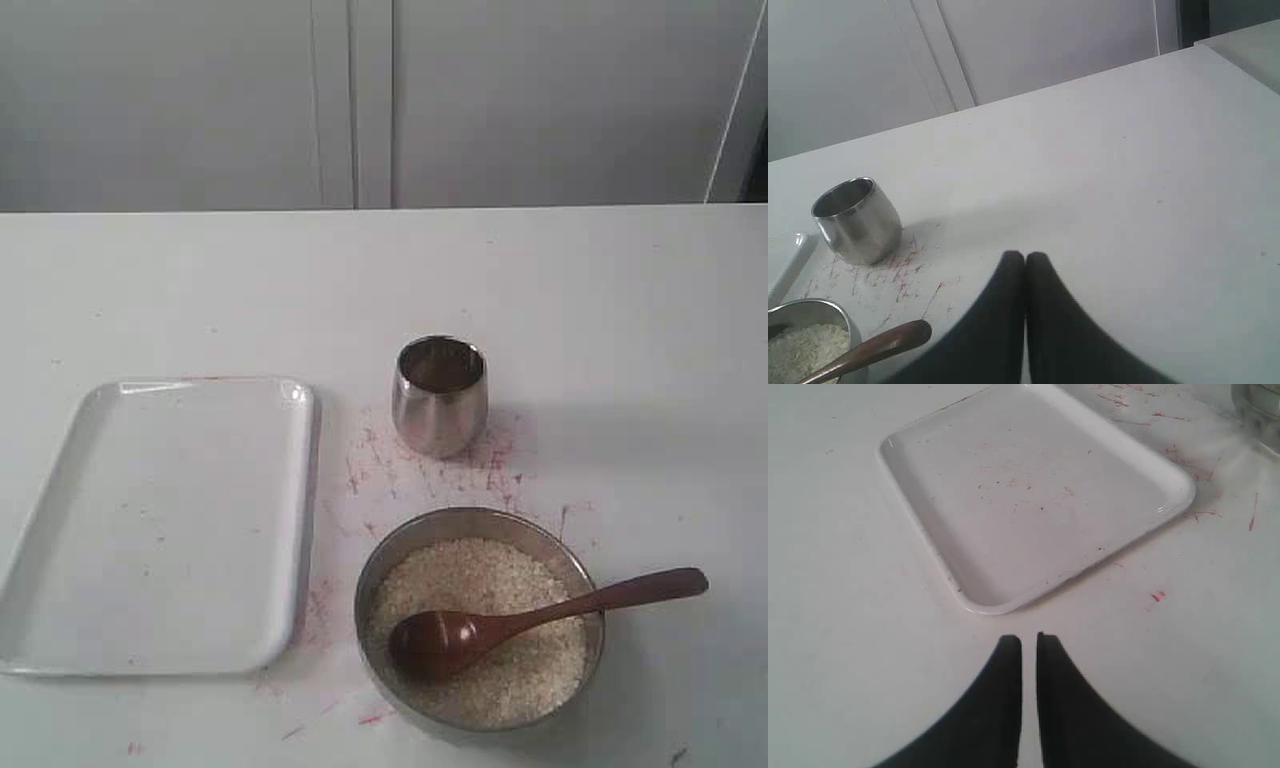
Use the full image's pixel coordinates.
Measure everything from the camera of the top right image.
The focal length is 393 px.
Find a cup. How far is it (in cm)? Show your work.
Pixel: (857, 220)
Opposite edges: (834, 186), (882, 258)
Span in pixels = sqrt((882 - 834)**2 + (258 - 186)**2) = 87 px
True span ~ 9.6 cm
Distance from the camera = focal length * true span / span in pixels = 393 * 9.6 / 87 = 43.4 cm
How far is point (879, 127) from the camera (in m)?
1.168
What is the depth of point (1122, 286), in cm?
33.2
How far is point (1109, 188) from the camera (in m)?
0.447
